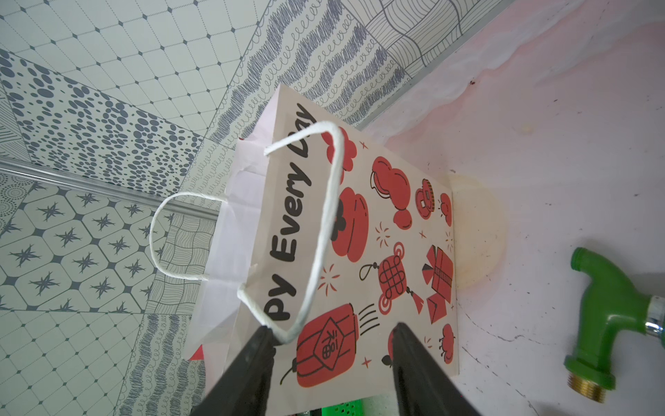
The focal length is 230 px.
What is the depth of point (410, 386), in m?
0.076
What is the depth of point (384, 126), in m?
0.464
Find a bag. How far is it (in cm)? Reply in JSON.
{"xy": [386, 269], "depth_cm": 20.8}
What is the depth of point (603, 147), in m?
0.221
